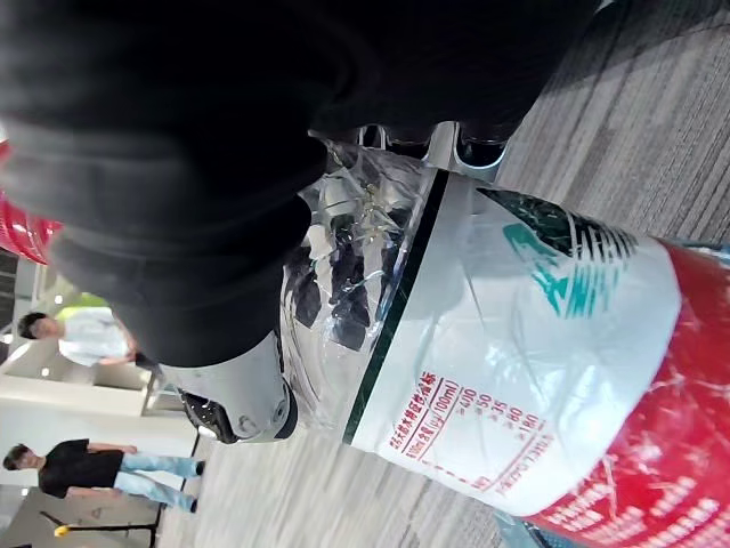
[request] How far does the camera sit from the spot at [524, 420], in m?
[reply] About 0.078 meters.
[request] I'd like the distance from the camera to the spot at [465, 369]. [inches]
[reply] It's roughly 3.1 inches from the lens.
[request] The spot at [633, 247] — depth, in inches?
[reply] Its depth is about 3.3 inches.
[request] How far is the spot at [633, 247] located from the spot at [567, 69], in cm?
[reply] Somewhere around 68.9 centimeters.
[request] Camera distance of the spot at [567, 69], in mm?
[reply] Somewhere near 592 millimeters.
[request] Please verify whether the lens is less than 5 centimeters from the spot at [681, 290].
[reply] no
